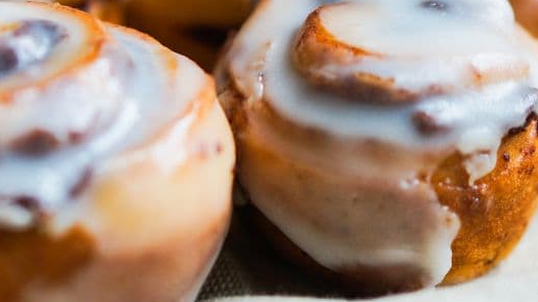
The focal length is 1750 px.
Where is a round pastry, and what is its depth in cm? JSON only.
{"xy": [393, 122], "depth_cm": 30.9}
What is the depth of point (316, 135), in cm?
31.0
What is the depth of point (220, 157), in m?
0.306
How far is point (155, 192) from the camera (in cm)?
29.4
